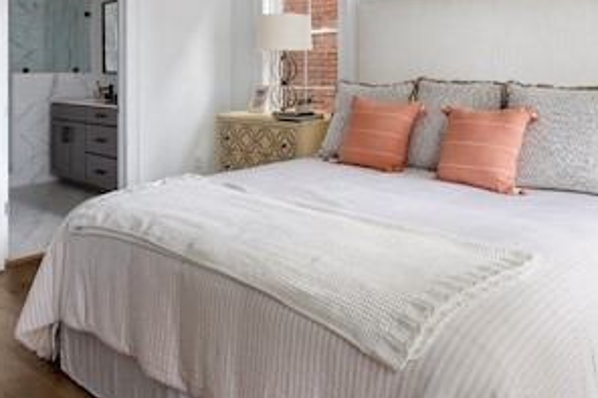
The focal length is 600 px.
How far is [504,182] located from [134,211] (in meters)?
1.42

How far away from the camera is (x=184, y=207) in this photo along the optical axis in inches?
82.5

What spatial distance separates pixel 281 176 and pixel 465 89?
3.31 feet

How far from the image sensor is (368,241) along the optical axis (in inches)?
66.8

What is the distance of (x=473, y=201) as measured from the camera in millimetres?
2246

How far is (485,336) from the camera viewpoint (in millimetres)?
1225

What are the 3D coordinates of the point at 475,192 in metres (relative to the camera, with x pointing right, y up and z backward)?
(0.70, 0.03, -2.38)

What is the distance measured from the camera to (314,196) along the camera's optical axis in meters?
2.32

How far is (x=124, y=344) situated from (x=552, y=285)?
4.16 feet

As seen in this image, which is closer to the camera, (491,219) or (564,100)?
(491,219)

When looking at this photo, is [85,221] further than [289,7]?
No

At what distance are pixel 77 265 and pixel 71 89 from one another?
4733 millimetres

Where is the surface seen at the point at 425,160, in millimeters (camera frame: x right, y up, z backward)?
(607, 195, -2870)

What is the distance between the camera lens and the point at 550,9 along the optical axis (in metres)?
2.80

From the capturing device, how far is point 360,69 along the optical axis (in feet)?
12.0

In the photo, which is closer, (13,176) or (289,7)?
(289,7)

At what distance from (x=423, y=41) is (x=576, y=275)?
209 cm

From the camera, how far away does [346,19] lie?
12.4 ft

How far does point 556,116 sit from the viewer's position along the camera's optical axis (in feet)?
8.06

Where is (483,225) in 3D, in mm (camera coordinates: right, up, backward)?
(581, -74, -1901)

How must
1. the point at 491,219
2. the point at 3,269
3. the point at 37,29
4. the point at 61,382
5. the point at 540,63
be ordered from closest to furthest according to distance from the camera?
the point at 491,219, the point at 61,382, the point at 540,63, the point at 3,269, the point at 37,29

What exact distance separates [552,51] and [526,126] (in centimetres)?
59

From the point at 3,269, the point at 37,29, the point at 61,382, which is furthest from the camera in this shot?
the point at 37,29
